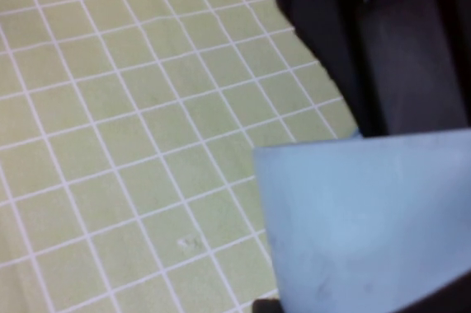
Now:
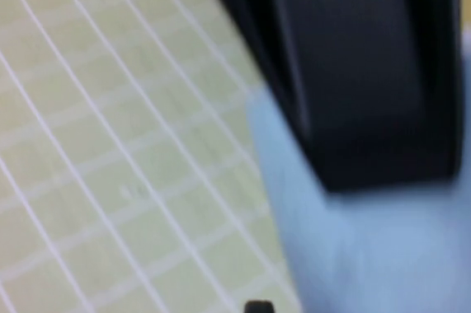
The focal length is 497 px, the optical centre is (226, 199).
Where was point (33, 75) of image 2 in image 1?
[107, 124]
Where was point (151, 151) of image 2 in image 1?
[209, 204]
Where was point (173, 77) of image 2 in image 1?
[235, 135]
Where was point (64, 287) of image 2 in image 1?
out of view
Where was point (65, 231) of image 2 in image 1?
[122, 275]
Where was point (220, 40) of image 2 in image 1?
[282, 105]
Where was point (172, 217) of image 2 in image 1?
[224, 271]
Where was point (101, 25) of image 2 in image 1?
[173, 82]
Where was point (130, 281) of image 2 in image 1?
out of view
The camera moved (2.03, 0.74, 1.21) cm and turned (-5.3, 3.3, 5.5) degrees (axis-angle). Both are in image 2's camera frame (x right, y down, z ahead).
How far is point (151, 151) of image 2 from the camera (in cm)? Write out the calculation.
In image 1: (209, 204)
Lens distortion: small
Corrected for the turn = (209, 204) rotated by (5.3, -3.3, -5.5) degrees = (179, 161)
Parallax in x = 179 - 151 = 28 px
Pixels from centre = 179 - 226 = -47 px
Depth = (focal length * move right - pixels from centre * move ahead) / parallax = (497 * 2.03 - (-47) * 1.21) / 28 = (1008.91 - (-56.87)) / 28 = 1065.78 / 28 = 38.1 cm
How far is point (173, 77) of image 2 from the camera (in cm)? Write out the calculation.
In image 1: (235, 135)
Lens distortion: small
Corrected for the turn = (235, 135) rotated by (5.3, -3.3, -5.5) degrees = (198, 88)
Parallax in x = 198 - 173 = 25 px
Pixels from centre = 198 - 226 = -28 px
Depth = (focal length * move right - pixels from centre * move ahead) / parallax = (497 * 2.03 - (-28) * 1.21) / 25 = (1008.91 - (-33.88)) / 25 = 1042.79 / 25 = 41.7 cm
